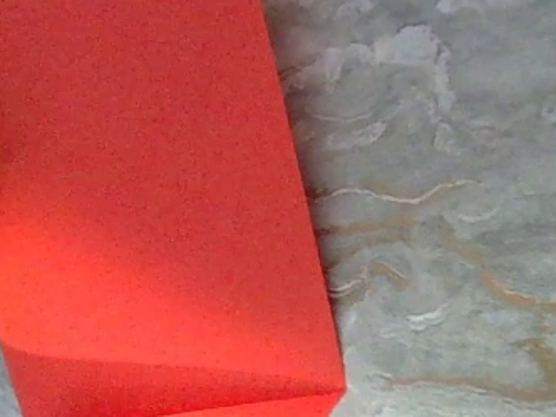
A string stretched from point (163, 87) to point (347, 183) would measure 4 centimetres.
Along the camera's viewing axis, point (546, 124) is 11 centimetres out.
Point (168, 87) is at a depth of 14 centimetres.
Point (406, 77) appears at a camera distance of 12 centimetres.
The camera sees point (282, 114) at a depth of 13 centimetres.
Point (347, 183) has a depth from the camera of 13 centimetres.
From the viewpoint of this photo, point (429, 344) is 12 centimetres away.
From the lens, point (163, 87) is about 14 centimetres away.
